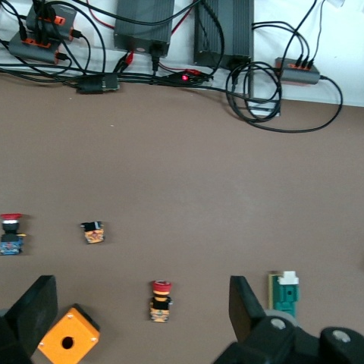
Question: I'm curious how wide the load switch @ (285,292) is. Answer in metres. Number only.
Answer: 0.061

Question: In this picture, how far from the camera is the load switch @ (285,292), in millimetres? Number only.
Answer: 590

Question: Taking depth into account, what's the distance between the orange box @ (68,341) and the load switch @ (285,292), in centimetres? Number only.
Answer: 42.4

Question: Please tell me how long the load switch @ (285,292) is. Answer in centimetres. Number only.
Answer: 8.5

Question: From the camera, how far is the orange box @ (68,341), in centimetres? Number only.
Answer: 51.4

